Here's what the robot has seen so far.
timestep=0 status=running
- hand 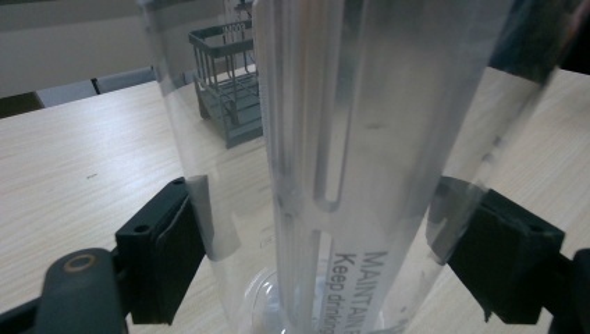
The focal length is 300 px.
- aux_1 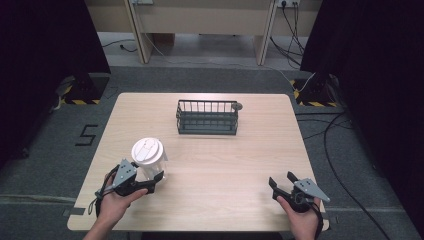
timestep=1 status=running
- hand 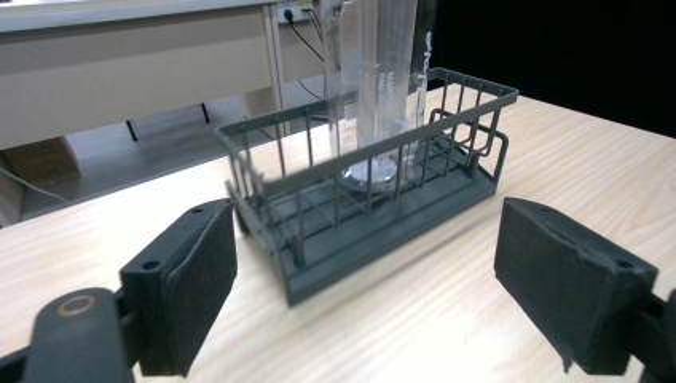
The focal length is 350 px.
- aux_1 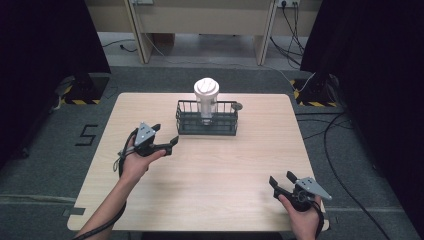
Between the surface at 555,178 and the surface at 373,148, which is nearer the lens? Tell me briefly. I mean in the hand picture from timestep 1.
Should be the surface at 373,148.
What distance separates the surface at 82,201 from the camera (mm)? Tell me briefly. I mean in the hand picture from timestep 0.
The depth is 256 millimetres.
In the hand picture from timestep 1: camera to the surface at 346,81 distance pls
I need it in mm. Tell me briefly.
Maybe 243 millimetres.
